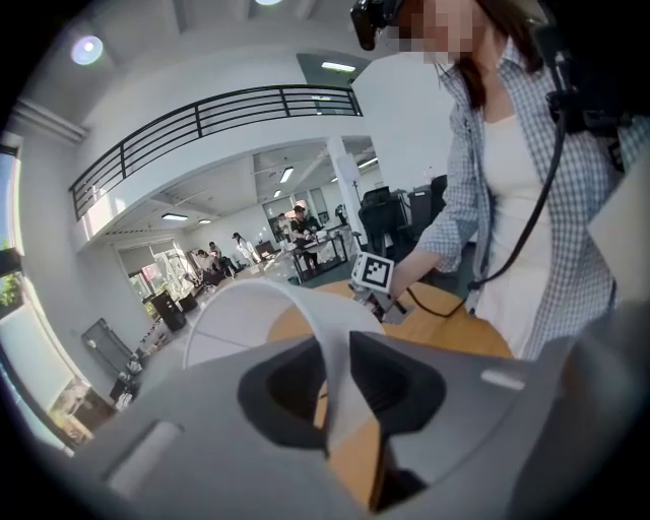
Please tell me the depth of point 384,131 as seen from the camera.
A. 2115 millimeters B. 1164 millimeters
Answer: A
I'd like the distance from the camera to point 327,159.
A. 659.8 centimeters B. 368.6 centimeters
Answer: B
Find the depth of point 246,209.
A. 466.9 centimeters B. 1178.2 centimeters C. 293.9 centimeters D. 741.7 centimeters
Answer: A
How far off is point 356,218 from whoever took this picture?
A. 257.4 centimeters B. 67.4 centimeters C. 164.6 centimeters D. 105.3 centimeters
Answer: A
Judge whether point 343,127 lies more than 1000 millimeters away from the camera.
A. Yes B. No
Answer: A
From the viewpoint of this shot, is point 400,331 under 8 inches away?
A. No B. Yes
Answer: A
